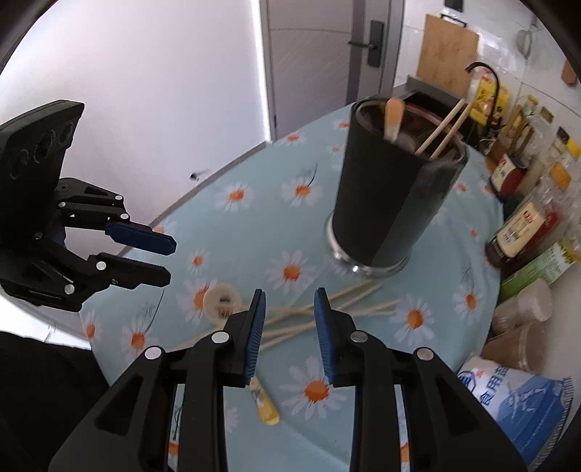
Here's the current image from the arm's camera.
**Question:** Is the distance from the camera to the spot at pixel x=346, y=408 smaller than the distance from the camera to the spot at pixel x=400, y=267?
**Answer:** yes

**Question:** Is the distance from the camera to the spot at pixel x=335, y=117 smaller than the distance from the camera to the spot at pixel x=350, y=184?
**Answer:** no

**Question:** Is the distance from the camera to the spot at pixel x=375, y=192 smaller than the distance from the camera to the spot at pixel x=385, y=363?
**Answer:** no

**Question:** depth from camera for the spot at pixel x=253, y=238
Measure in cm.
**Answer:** 27.9 cm

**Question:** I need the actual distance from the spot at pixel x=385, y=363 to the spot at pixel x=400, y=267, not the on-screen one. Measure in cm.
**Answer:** 21.4 cm

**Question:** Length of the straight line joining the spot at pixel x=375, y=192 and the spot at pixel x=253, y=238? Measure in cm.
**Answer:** 16.5 cm

